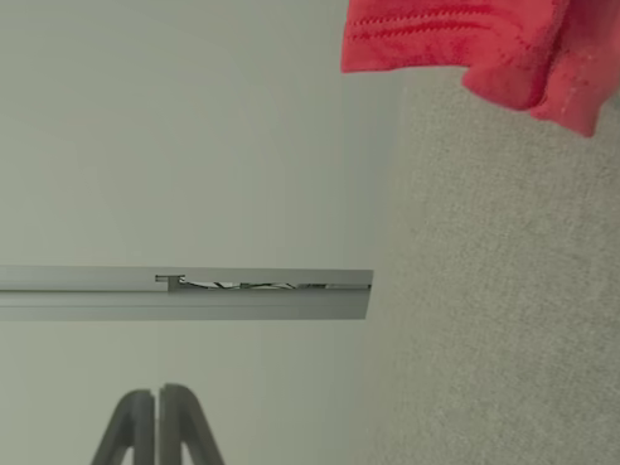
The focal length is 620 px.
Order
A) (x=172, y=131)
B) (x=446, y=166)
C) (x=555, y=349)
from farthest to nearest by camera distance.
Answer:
1. (x=172, y=131)
2. (x=446, y=166)
3. (x=555, y=349)

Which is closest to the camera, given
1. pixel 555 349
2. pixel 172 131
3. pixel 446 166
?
pixel 555 349

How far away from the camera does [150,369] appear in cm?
73.0

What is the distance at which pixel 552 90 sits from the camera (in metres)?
0.18

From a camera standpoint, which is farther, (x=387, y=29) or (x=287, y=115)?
(x=287, y=115)

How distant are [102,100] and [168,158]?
9.1cm

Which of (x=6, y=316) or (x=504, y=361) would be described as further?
(x=6, y=316)

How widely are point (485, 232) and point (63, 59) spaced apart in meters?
0.52

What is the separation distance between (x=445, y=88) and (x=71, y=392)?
581 millimetres

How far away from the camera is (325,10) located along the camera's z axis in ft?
2.24

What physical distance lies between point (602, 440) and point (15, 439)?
2.357 ft

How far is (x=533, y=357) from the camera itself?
0.23 m

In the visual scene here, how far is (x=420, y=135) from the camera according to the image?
0.36m

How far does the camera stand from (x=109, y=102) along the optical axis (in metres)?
0.66

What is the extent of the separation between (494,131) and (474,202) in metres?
0.03

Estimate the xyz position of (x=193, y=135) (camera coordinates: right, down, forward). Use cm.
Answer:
(-12.6, -10.5, 68.1)

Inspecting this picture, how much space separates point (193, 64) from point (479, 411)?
20.00 inches

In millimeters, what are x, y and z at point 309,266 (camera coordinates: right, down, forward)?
(-3, 39, 742)

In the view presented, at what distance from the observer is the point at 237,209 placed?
71.0 centimetres

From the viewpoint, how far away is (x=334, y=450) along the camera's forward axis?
2.617 feet

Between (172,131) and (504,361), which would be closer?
(504,361)

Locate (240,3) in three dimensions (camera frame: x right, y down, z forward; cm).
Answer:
(-7.4, -22.6, 66.5)

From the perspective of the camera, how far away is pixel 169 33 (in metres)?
0.66
